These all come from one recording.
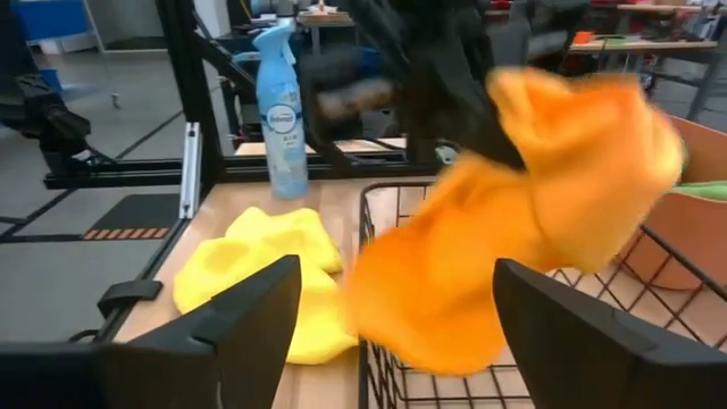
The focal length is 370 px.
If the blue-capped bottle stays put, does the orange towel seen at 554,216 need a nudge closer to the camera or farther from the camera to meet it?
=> farther
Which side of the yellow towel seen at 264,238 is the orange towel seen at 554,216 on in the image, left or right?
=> right
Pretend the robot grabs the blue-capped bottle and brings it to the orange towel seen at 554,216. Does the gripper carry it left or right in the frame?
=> right
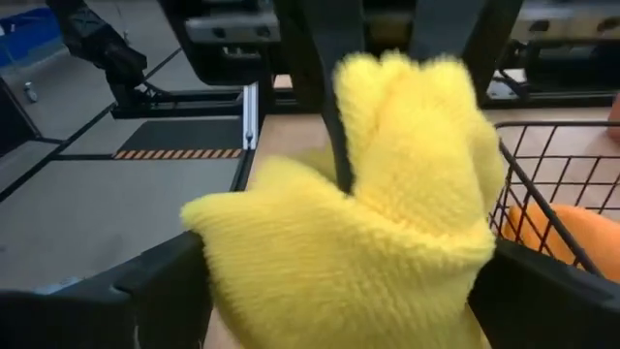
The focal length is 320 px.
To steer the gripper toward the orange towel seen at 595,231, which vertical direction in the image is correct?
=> down
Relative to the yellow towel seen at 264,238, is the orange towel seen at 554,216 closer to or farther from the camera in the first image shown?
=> closer
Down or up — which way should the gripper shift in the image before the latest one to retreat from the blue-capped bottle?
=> down
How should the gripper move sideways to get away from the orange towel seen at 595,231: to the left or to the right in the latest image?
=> left
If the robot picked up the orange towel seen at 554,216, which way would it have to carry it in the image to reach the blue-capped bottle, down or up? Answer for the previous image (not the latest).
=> up
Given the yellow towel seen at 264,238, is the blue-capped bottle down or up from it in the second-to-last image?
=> up
